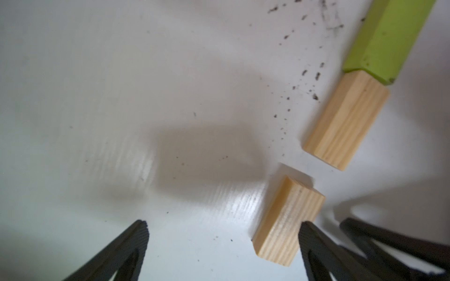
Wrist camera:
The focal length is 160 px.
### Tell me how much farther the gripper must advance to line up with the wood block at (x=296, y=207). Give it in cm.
1.9

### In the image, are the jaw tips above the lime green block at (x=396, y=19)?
no

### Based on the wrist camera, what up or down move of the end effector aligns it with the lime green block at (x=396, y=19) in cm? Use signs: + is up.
10.7

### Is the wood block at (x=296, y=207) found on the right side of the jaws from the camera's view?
yes

